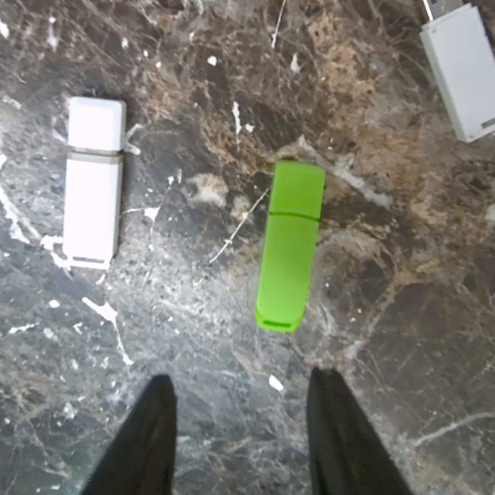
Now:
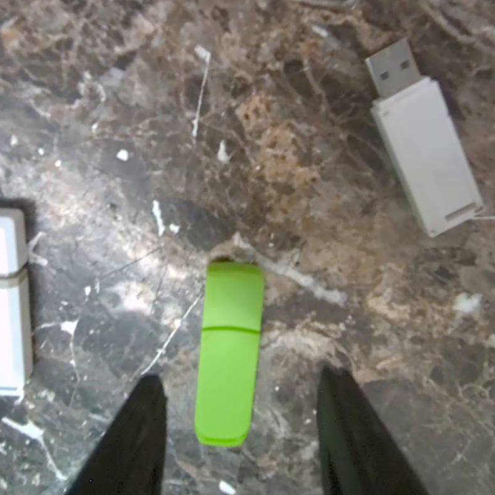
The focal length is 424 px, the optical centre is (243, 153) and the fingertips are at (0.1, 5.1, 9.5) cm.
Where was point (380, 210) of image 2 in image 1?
[424, 122]
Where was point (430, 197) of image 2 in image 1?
[467, 106]
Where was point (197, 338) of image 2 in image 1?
[262, 229]
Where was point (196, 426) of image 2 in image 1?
[256, 312]
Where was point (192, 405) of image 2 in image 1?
[251, 295]
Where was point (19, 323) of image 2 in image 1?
[114, 200]
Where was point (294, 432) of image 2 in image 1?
[339, 329]
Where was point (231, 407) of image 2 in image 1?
[290, 288]
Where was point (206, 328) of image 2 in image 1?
[273, 213]
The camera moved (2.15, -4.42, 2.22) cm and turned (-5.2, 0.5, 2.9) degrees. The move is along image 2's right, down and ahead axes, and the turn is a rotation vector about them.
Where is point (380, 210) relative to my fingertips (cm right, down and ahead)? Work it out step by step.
Match in image 1: (424, 122)
Lens distortion: small
Without the rotation = (424, 122) rotated by (5.2, -0.5, -2.9) degrees = (419, 74)
Shift in y = 74 - 210 = -136 px
Pixels from centre = 74 - 153 = -79 px
Depth = (focal length * move down - pixels from centre * move ahead) / shift = (424 * (-4.42) - (-79) * 2.22) / (-136) = (-1874.08 - (-175.38)) / (-136) = -1698.7 / (-136) = 12.5 cm
Right of the camera = (x - centre x) * depth / focal length = (380 - 243) * 12.5 / 424 = 4.0 cm
Down from the camera = (y - centre y) * depth / focal length = (210 - 153) * 12.5 / 424 = 1.7 cm
Offset = (right, down, depth) - fingertips = (4.0, 1.7, 12.5) - (0.1, 5.1, 9.5) = (3.9, -3.4, 3.0) cm
Between the fingers? no
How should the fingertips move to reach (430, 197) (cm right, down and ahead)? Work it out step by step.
Match in image 1: (467, 106)
Lens distortion: small
Without the rotation = (467, 106) rotated by (5.2, -0.5, -2.9) degrees = (462, 55)
Shift in y = 55 - 197 = -142 px
Pixels from centre = 55 - 153 = -98 px
Depth = (focal length * move down - pixels from centre * move ahead) / shift = (424 * (-4.42) - (-98) * 2.22) / (-142) = (-1874.08 - (-217.56)) / (-142) = -1656.52 / (-142) = 11.7 cm
Right of the camera = (x - centre x) * depth / focal length = (430 - 243) * 11.7 / 424 = 5.2 cm
Down from the camera = (y - centre y) * depth / focal length = (197 - 153) * 11.7 / 424 = 1.2 cm
Offset = (right, down, depth) - fingertips = (5.2, 1.2, 11.7) - (0.1, 5.1, 9.5) = (5.1, -3.9, 2.2) cm
Between the fingers? no
